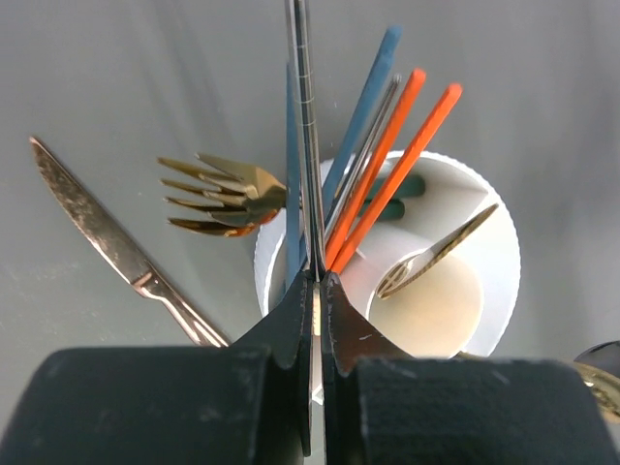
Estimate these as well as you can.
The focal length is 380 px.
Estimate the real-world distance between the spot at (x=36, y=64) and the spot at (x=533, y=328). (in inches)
In the real scene, the spot at (x=36, y=64) and the spot at (x=533, y=328) are separated by 17.2in, point to point.
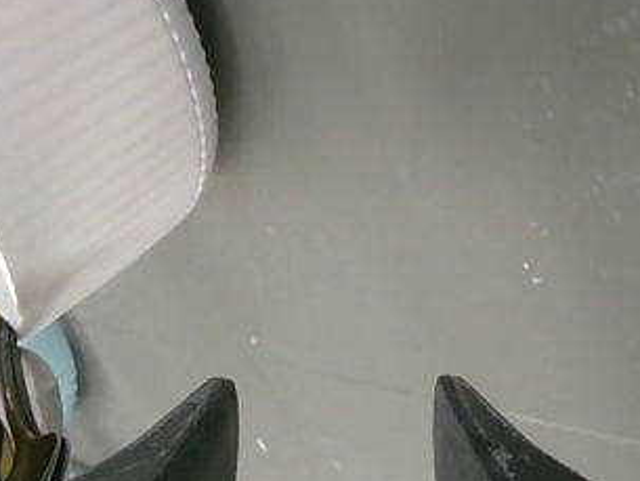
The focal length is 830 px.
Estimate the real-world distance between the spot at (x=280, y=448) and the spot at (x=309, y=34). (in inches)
In the real scene, the spot at (x=280, y=448) and the spot at (x=309, y=34) are separated by 9.7in, point to point.
